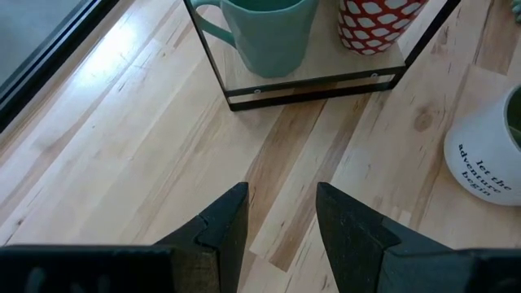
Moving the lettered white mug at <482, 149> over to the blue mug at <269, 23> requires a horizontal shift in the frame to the left.
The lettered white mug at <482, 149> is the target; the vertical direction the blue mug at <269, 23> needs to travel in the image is down.
